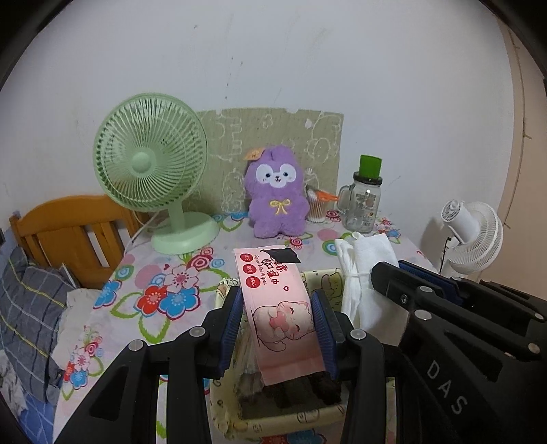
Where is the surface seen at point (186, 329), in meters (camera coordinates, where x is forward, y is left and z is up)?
(0.264, 0.128, -0.130)

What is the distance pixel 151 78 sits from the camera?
343 millimetres

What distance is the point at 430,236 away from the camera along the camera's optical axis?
2.386ft

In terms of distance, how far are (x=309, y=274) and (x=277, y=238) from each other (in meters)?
0.25

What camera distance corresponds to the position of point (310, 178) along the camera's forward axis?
1.823ft

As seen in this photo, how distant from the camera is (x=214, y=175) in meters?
0.52

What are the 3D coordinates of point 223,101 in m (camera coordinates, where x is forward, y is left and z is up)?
(0.421, 0.127, 0.333)

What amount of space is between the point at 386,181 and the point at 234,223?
47.8 centimetres

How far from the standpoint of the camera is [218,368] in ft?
0.21

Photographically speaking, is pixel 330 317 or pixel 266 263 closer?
pixel 330 317

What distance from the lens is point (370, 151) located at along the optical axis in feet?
1.73

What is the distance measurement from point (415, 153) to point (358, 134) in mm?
230

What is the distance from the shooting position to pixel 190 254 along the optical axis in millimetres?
413

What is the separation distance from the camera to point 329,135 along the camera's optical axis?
49.6 centimetres

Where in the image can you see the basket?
(270, 424)

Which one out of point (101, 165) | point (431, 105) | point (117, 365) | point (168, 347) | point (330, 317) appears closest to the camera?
point (117, 365)

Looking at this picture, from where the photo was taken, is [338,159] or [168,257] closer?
[168,257]

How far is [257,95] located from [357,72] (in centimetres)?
27.9
